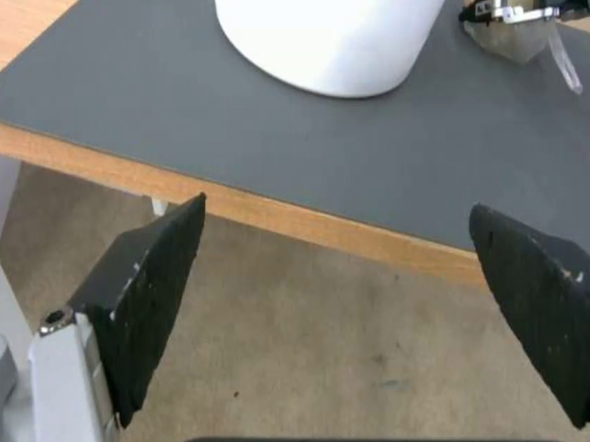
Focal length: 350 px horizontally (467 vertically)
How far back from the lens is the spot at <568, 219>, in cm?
approx. 24.6 cm
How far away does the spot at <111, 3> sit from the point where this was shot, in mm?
approx. 286 mm
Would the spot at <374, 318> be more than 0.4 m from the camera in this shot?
yes
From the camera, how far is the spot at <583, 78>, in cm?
approx. 39.2 cm
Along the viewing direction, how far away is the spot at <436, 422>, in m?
approx. 0.906 m
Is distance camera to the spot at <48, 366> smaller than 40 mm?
no
